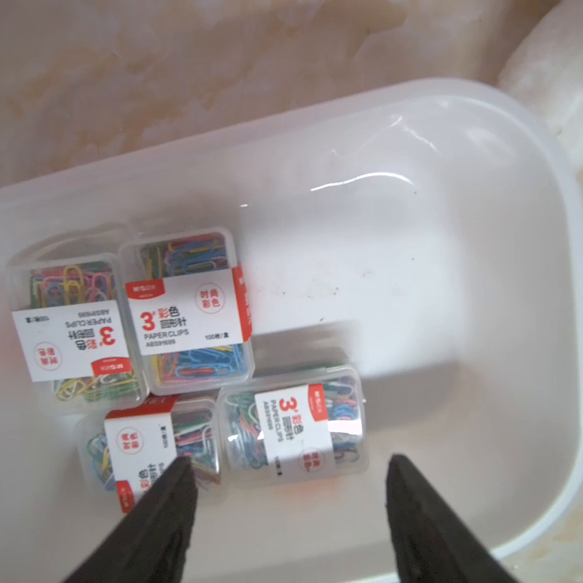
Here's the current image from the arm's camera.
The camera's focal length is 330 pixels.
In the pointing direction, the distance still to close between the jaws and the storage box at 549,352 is 0.040 m.
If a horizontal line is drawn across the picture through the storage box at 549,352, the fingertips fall below it.
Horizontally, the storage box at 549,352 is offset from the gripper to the right.
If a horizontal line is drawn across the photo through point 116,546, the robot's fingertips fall above it.
